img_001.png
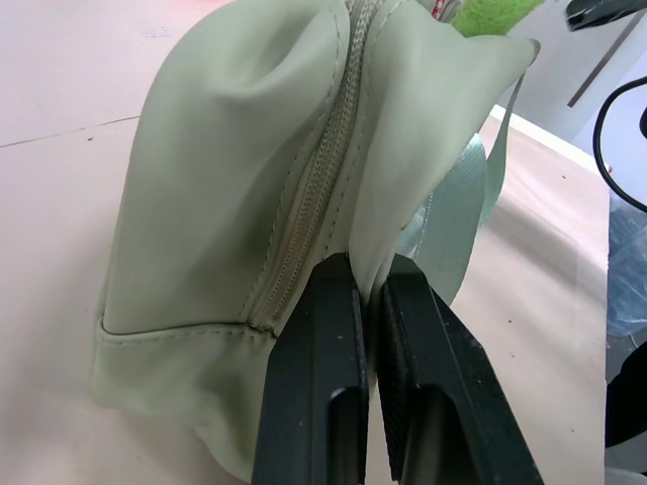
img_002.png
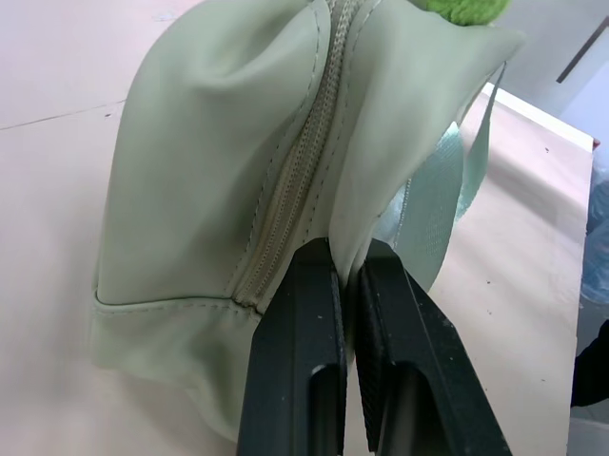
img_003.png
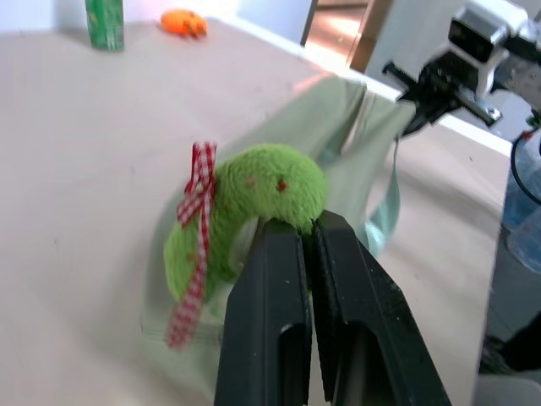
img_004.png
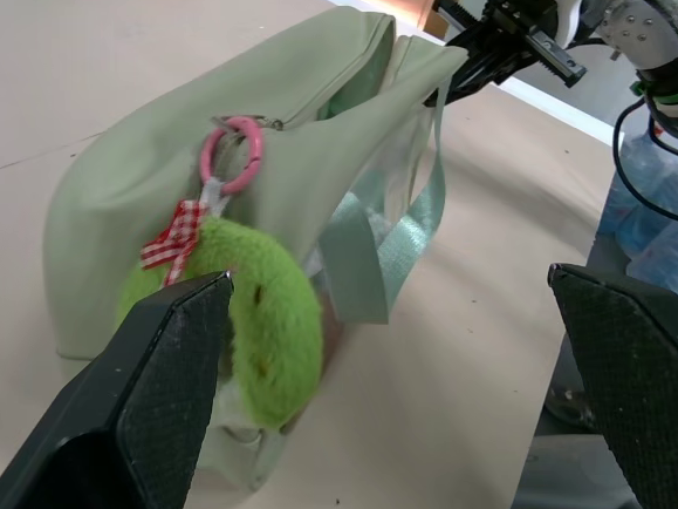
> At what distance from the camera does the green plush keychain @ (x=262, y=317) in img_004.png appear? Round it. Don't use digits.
Twelve centimetres
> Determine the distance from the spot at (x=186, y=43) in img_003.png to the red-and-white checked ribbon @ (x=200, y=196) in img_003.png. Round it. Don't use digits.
Sixty-nine centimetres
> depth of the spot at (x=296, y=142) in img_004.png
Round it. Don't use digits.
Seventeen centimetres
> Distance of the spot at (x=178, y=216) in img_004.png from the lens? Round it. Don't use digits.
Thirteen centimetres
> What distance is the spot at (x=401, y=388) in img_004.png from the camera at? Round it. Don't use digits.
Twenty-six centimetres
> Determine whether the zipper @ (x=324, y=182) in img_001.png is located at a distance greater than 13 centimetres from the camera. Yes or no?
No
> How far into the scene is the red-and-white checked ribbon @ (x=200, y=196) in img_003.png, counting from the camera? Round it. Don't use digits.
Ten centimetres
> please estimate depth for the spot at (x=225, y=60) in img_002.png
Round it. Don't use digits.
Nine centimetres
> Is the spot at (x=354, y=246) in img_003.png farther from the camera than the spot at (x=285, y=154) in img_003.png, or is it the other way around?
The spot at (x=285, y=154) in img_003.png
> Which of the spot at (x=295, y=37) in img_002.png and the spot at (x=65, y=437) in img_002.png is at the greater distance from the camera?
The spot at (x=65, y=437) in img_002.png
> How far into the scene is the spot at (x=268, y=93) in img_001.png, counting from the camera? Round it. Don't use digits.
Eight centimetres
